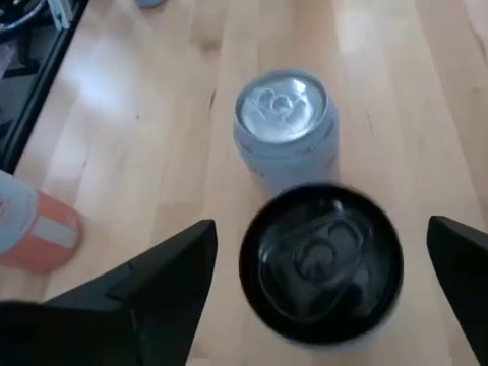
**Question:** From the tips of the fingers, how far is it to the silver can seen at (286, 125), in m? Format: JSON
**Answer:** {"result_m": 0.085}

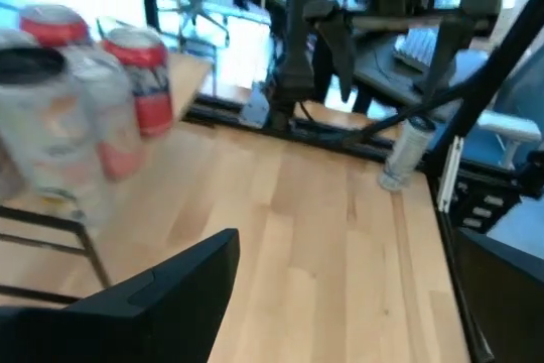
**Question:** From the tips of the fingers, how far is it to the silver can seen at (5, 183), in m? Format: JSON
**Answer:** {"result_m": 0.361}

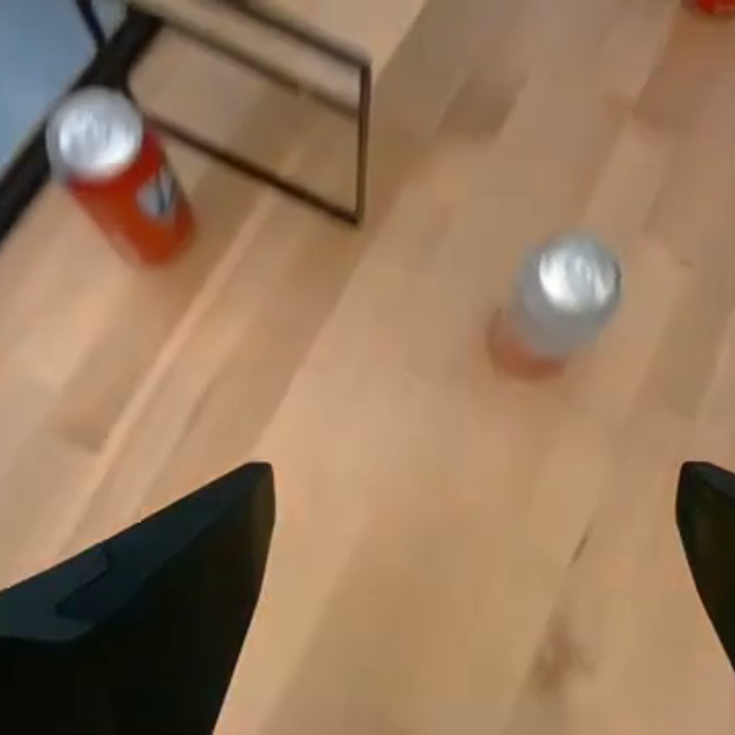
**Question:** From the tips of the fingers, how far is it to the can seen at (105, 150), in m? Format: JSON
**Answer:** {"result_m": 0.360}

